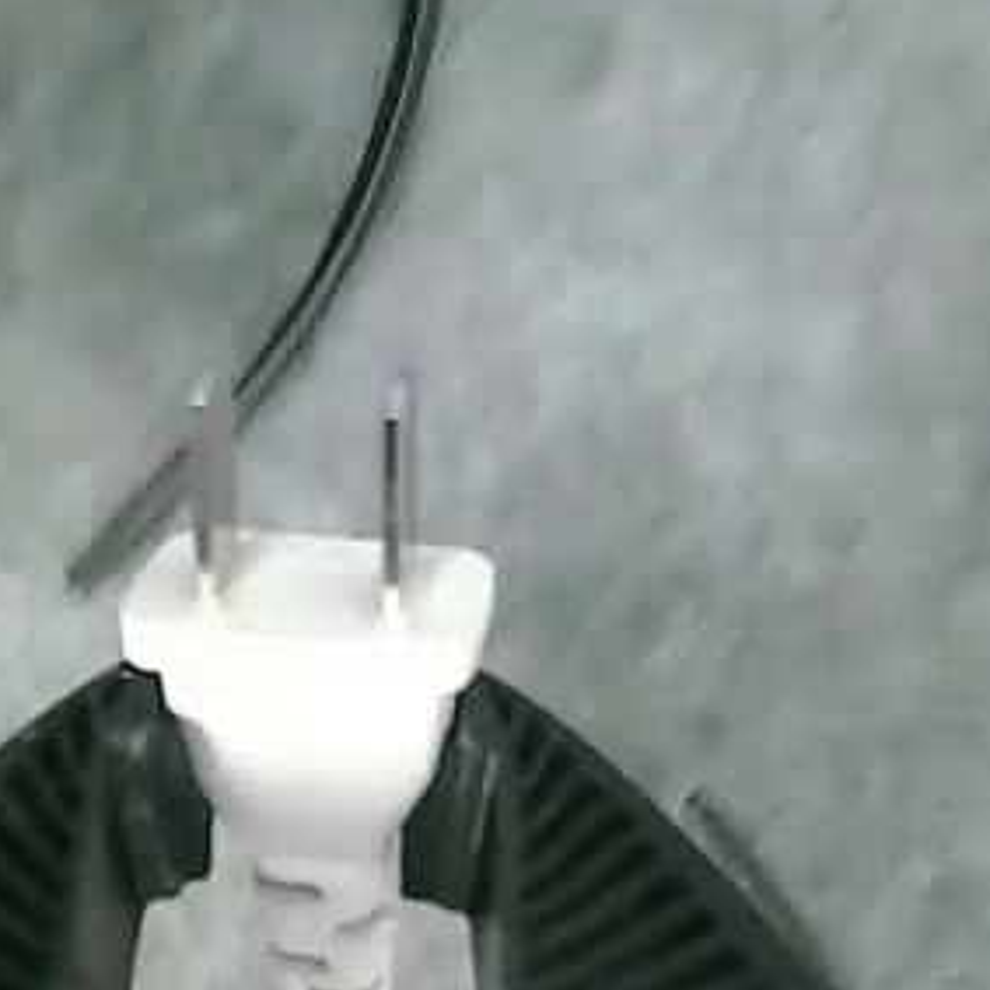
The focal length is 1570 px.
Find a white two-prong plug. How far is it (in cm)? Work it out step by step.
Position in the image: (313, 662)
Edge pixels: (124, 637), (445, 725)
Span in the image = sqrt((445 - 124)**2 + (725 - 637)**2) = 333 px
True span ~ 2.3 cm
Depth = focal length * true span / span in the image = 1570 * 2.3 / 333 = 10.8 cm
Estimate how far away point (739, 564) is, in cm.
20.0
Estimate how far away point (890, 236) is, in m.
0.191
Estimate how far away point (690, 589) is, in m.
0.200
